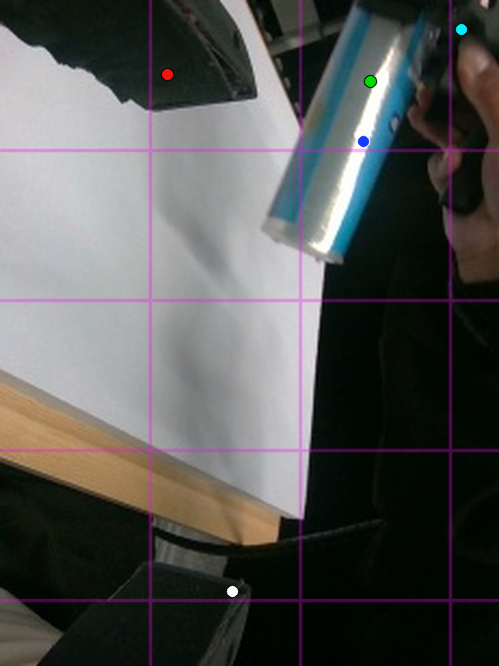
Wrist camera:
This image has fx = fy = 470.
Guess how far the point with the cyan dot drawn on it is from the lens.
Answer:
Close to 24.9 cm.
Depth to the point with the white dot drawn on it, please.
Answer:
Depth: 8.7 cm.
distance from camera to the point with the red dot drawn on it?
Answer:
That's 7.6 cm.
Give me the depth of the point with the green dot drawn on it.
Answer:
Approximately 27.7 cm.
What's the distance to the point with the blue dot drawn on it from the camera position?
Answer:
It's about 27.7 cm away.
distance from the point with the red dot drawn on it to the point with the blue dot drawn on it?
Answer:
roughly 23.0 cm
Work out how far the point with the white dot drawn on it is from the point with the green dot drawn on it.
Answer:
It comes to 28.8 cm.
